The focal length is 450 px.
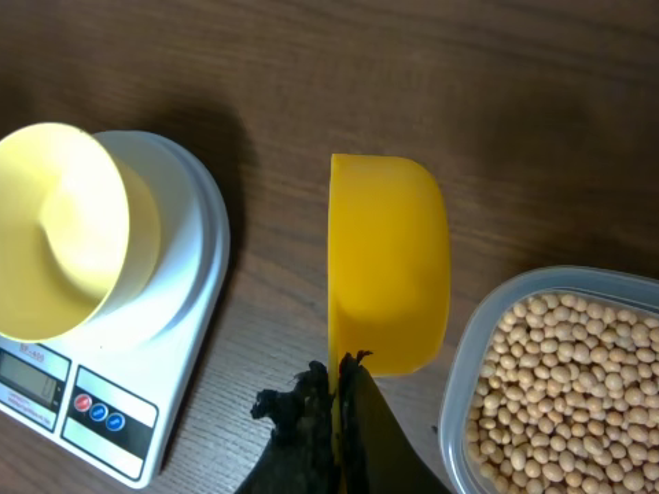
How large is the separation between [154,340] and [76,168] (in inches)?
4.59

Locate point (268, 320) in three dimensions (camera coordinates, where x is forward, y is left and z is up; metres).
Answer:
(0.289, 0.040, -0.048)

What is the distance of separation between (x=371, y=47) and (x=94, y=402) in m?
0.297

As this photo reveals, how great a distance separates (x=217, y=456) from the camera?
289 mm

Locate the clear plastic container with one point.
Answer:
[455,419]

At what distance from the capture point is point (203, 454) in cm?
29.1

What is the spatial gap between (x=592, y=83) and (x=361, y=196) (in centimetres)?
22.1

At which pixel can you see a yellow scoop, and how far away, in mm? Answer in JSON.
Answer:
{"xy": [389, 261], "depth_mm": 107}

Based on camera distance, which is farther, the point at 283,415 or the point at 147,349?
the point at 147,349

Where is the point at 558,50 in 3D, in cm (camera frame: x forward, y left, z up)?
(26.3, -13.5, 11.7)

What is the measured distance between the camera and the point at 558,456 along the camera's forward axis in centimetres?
19.6

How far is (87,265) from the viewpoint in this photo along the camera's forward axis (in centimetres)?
27.5

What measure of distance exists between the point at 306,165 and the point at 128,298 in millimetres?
135

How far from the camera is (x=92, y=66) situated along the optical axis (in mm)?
338

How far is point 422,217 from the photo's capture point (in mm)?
112

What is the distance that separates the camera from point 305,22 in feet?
0.985

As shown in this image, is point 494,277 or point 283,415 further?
point 494,277

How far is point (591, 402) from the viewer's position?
19.7 centimetres

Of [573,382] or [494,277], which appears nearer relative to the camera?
[573,382]
